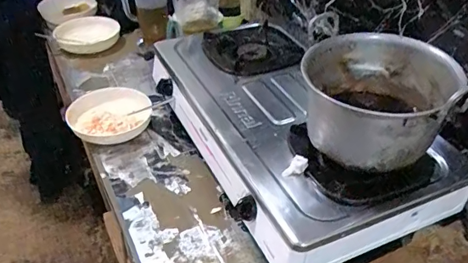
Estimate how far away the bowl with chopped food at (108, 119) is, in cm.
98.8
